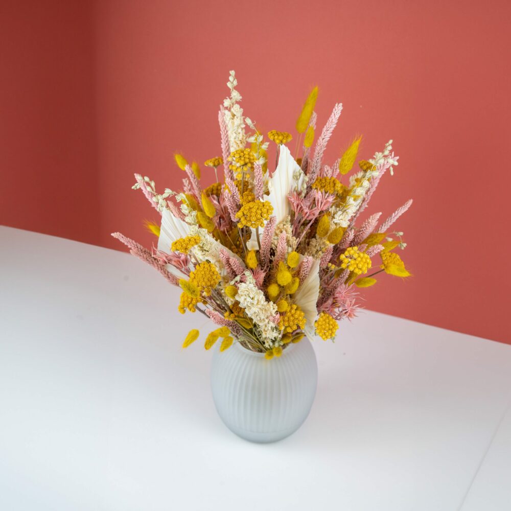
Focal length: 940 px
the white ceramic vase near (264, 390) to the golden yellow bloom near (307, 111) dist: 0.38 metres
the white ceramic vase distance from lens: 1.26 metres
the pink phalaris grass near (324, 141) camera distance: 1.19 metres
